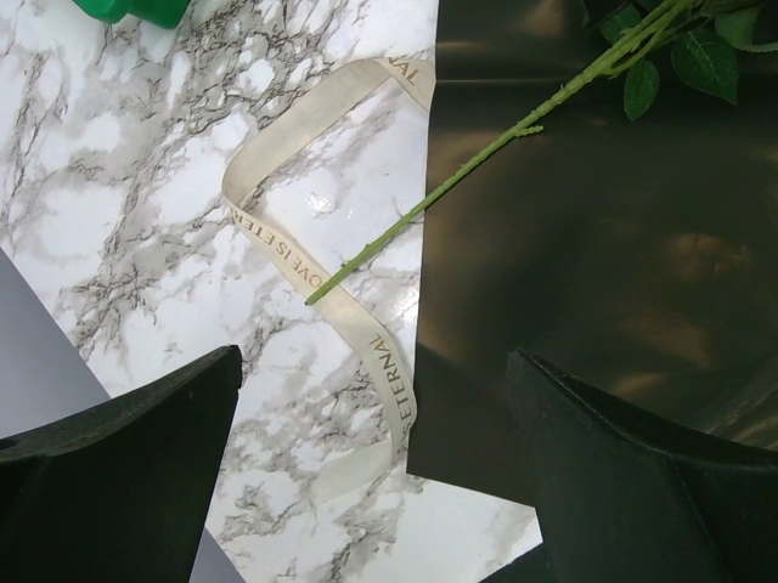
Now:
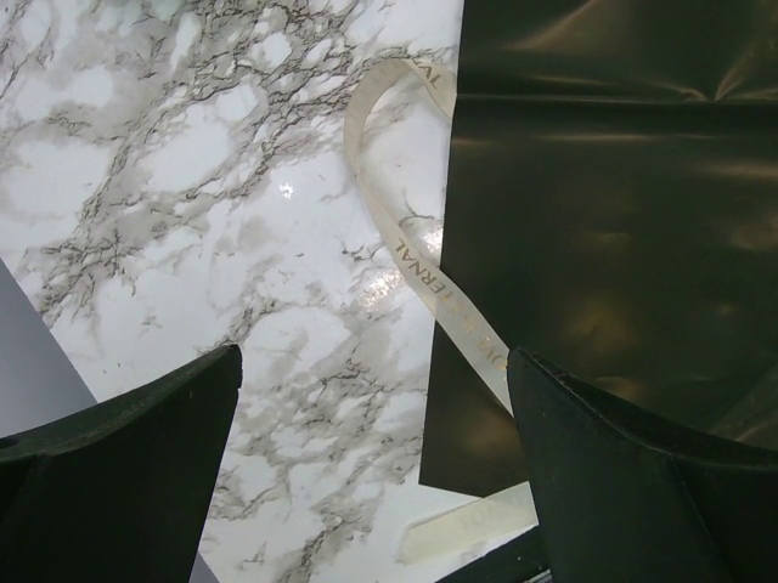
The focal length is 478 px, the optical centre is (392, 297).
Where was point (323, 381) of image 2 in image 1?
[335, 395]
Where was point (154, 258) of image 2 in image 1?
[170, 287]
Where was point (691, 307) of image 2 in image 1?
[702, 291]
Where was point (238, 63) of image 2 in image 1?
[228, 94]
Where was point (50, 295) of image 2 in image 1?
[83, 331]
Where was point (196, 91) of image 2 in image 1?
[192, 125]
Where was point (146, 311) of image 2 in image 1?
[167, 338]
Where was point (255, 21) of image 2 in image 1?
[239, 51]
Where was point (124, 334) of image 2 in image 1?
[150, 362]
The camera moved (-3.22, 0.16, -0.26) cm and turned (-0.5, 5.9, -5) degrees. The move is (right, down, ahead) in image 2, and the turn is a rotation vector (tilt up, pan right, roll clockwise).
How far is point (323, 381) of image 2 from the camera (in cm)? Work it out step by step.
In image 1: (335, 395)
Lens distortion: small
Without the rotation = (335, 395) rotated by (0.5, -5.9, 5) degrees = (276, 385)
Disparity in x = 276 - 323 = -47 px
Pixels from centre = 276 - 392 = -116 px
Depth = (focal length × move right - pixels from centre × move ahead) / disparity = (478 × (-3.22) - (-116) × (-0.26)) / (-47) = (-1539.16 - 30.16) / (-47) = -1569.32 / (-47) = 33.4 cm
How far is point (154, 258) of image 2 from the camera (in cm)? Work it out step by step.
In image 1: (170, 287)
Lens distortion: small
Without the rotation = (170, 287) rotated by (0.5, -5.9, 5) degrees = (109, 260)
Disparity in x = 109 - 154 = -45 px
Pixels from centre = 109 - 392 = -283 px
Depth = (focal length × move right - pixels from centre × move ahead) / disparity = (478 × (-3.22) - (-283) × (-0.26)) / (-45) = (-1539.16 - 73.58) / (-45) = -1612.74 / (-45) = 35.8 cm
